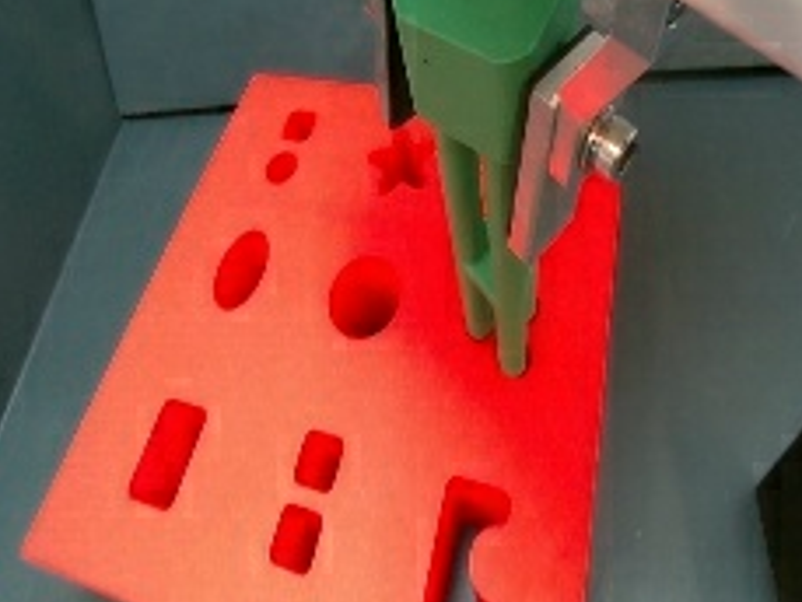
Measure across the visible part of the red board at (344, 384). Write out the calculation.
Real span ≈ 22.8 cm
Edge pixels: (146, 295), (593, 496)
Span in pixels = √((593 - 146)² + (496 - 295)²) = 490 px
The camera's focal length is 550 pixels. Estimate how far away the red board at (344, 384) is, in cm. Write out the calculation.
Depth = focal length × real span / span in pixels = 550 × 22.8 / 490 = 25.6 cm
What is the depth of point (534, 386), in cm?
23.2
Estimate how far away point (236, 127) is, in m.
0.33
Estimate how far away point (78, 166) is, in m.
0.39
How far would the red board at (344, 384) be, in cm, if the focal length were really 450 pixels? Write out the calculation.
Depth = focal length × real span / span in pixels = 450 × 22.8 / 490 = 20.9 cm
